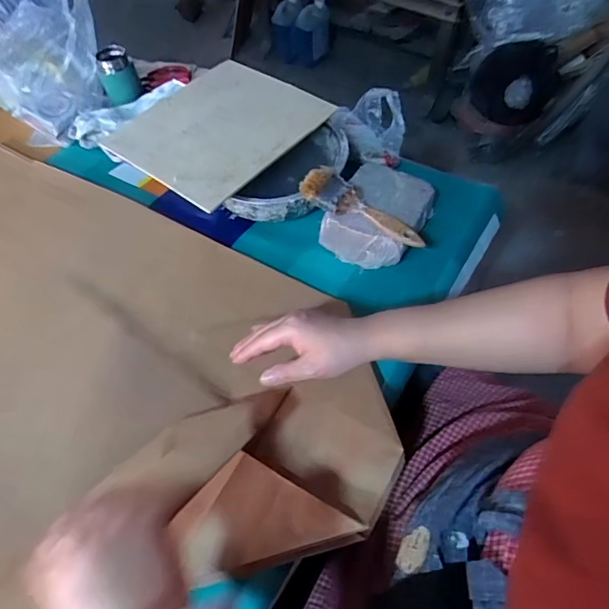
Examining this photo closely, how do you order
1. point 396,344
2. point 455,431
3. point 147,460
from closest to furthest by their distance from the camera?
point 147,460 < point 396,344 < point 455,431

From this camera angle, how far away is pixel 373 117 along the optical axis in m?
0.724

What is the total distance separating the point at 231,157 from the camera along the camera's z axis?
0.637m

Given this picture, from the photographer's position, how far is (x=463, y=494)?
1.291 ft

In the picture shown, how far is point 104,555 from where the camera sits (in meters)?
0.271

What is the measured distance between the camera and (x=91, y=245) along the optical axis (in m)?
0.630

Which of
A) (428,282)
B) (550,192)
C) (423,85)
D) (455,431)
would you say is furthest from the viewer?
(423,85)

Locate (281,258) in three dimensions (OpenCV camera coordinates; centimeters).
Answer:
(-3.3, -6.5, 64.7)

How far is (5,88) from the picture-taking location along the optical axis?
81.4 cm

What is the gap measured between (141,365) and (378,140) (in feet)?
1.639

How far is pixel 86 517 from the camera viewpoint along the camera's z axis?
0.987ft

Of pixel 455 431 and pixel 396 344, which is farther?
pixel 455 431

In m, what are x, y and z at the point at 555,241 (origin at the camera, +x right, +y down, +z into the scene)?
(0.838, -0.211, 1.522)

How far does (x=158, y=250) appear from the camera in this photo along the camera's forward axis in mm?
630

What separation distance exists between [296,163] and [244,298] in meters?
0.224

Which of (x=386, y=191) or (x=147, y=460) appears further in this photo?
(x=386, y=191)

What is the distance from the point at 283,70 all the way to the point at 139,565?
2.314 metres

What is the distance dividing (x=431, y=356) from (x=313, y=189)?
0.899 ft

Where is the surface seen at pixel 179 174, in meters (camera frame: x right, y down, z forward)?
(-0.173, -0.179, 0.631)

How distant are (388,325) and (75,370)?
0.344 metres

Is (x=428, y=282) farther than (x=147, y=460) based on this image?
Yes

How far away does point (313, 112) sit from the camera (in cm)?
70.4

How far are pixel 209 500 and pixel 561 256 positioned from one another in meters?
1.490
